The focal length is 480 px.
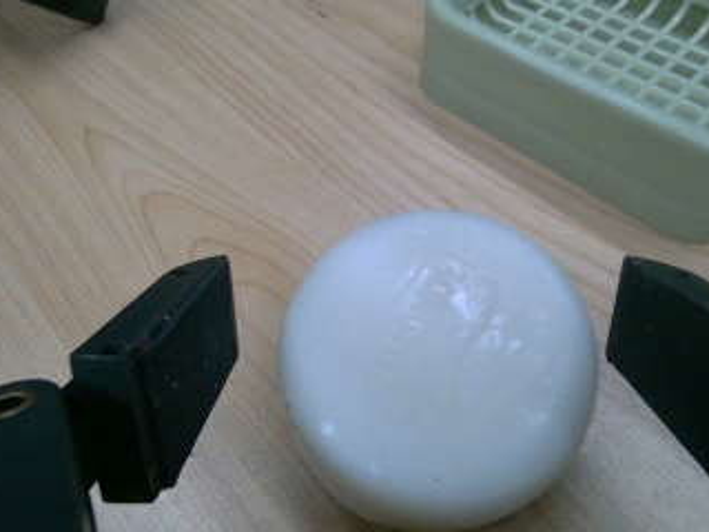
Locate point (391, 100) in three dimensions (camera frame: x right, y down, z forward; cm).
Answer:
(1.4, -6.2, 17.9)

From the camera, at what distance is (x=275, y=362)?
0.133 metres

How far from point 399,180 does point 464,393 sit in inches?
3.50

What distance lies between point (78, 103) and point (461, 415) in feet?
0.641

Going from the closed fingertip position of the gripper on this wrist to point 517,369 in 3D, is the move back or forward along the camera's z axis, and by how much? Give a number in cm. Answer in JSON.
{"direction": "back", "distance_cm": 2.4}

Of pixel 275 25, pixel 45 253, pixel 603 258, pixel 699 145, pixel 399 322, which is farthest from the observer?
pixel 275 25

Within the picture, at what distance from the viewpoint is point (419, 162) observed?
6.37 inches

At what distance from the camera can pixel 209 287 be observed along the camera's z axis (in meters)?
0.086

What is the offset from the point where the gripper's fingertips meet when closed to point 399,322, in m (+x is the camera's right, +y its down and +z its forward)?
(-0.006, 0.005, -0.017)

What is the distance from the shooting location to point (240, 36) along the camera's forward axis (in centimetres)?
21.0

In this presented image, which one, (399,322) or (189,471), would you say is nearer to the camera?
(399,322)

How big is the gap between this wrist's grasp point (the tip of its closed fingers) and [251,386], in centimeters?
5.3

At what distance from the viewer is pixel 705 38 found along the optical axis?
157 mm

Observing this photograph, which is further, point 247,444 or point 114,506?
point 247,444

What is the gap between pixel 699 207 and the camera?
4.93 inches

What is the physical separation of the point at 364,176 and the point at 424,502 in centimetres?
10.7

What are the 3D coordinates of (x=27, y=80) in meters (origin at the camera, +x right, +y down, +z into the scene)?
(-0.137, -0.078, 0.210)

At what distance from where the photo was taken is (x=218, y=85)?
19.5 cm

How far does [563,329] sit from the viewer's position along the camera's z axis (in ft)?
0.300

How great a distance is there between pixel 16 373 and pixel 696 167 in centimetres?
19.3

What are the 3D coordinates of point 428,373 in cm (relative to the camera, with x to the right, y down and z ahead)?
(1.4, 2.0, 8.9)

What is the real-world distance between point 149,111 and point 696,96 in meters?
0.193

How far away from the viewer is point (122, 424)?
6.4 cm

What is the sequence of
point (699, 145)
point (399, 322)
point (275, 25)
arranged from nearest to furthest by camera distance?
1. point (399, 322)
2. point (699, 145)
3. point (275, 25)

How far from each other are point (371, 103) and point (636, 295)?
12.4cm

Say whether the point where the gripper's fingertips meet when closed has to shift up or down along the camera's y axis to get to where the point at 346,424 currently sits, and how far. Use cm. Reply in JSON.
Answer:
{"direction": "down", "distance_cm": 2.2}
